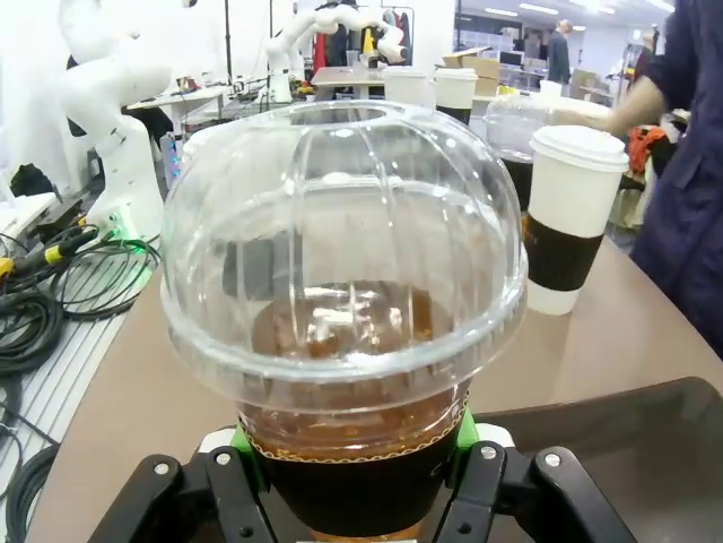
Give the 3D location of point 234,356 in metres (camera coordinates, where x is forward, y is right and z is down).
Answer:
(0.078, -0.026, 0.015)

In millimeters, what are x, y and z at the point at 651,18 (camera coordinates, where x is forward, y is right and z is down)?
(3902, 4152, -3777)

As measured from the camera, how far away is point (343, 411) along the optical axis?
0.078 m

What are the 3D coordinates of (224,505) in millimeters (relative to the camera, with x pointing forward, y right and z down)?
(80, -31, 51)

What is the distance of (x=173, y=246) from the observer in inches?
3.36

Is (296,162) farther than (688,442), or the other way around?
(688,442)

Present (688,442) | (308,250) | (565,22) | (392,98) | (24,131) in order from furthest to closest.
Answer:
(565,22)
(24,131)
(392,98)
(688,442)
(308,250)

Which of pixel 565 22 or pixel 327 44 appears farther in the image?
pixel 565 22

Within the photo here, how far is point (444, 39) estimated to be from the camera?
158.89 inches

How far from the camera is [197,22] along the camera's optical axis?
2108mm

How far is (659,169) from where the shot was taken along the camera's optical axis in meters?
2.152

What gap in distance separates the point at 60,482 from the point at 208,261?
0.256 meters

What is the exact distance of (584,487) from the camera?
7.8 centimetres

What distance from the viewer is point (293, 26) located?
6.629 ft

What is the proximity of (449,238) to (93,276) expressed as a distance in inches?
31.87

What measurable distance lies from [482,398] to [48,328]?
2.126 feet

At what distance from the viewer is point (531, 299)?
371 millimetres

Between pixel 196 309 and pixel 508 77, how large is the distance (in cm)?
592.0

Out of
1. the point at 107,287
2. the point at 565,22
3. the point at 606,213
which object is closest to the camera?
the point at 606,213

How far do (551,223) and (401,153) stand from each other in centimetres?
28.4

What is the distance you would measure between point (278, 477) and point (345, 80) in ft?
7.955

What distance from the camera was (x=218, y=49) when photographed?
7.390ft

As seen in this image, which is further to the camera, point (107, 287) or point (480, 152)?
point (107, 287)
